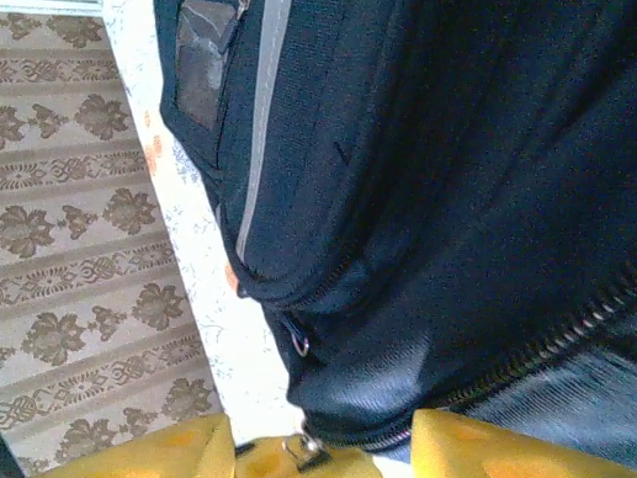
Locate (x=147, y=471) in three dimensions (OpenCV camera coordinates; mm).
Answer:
(-25, 34, 69)

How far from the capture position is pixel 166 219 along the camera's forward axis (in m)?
0.627

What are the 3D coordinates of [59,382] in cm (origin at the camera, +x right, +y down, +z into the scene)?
(-32.3, 17.9, 59.0)

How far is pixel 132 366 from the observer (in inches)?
25.29

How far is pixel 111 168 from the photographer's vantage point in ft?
2.235

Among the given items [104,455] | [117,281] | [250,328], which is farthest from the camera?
[117,281]

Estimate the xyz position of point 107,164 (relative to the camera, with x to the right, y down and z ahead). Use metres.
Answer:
(-0.299, -0.106, 0.680)

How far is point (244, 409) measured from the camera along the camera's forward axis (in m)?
0.574

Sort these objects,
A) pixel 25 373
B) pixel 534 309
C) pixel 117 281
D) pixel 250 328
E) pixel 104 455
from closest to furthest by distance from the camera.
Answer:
pixel 104 455, pixel 534 309, pixel 250 328, pixel 25 373, pixel 117 281

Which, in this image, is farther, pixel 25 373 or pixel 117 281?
pixel 117 281

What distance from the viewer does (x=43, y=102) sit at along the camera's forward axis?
649 mm

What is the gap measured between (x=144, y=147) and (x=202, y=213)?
6.33 inches

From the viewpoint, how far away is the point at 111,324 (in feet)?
2.094

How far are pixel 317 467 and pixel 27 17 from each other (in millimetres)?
754

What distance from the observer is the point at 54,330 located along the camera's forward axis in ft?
1.967

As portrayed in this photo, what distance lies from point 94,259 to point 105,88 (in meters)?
0.254

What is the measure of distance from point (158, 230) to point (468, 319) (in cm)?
65.3

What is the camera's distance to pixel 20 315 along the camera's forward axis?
0.581m

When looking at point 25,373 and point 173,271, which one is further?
point 173,271

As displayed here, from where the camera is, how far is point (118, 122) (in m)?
0.701

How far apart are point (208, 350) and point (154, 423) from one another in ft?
0.441

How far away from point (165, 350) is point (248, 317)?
0.227 meters

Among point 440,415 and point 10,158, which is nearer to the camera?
point 440,415
